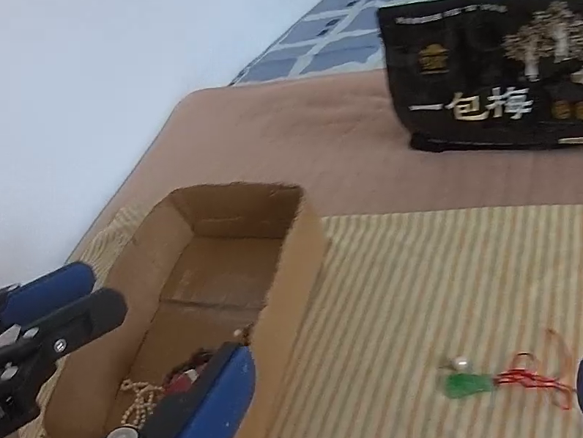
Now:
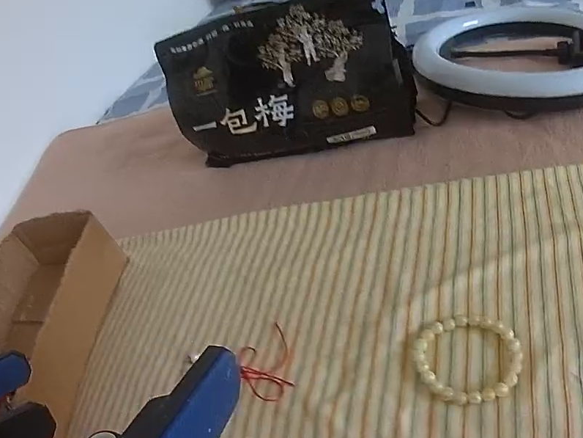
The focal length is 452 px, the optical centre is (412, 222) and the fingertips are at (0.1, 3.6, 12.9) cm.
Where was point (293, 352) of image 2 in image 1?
[575, 360]
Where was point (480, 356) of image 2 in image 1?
out of view
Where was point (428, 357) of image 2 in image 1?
out of view
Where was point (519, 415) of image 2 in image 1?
out of view
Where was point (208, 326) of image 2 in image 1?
[465, 327]
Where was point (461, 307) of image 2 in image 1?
out of view
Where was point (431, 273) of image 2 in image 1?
out of view
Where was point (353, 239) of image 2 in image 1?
out of view
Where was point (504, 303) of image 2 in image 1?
out of view
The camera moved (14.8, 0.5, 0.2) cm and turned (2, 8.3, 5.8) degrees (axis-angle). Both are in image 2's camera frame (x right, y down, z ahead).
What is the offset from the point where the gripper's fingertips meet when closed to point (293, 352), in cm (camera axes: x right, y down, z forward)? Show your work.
Same point in image 1: (575, 360)
Lens distortion: too large to triangulate
Depth by eye ≈ 27.0 cm
Right of the camera ≈ -7.5 cm
Down from the camera ≈ 8.2 cm
From the fingertips = (right, down, depth) - fingertips = (-7.5, 8.2, 27.0) - (0.1, 3.6, 12.9) = (-7.6, 4.6, 14.1) cm
Between the fingers? no
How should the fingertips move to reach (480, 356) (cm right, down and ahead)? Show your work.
Same point in image 1: out of view, so can't triangulate
Depth by eye ≈ 24.6 cm
Right of the camera ≈ 3.9 cm
Down from the camera ≈ 7.6 cm
From the fingertips = (right, down, depth) - fingertips = (3.9, 7.6, 24.6) - (0.1, 3.6, 12.9) = (3.8, 4.0, 11.7) cm
Between the fingers? no
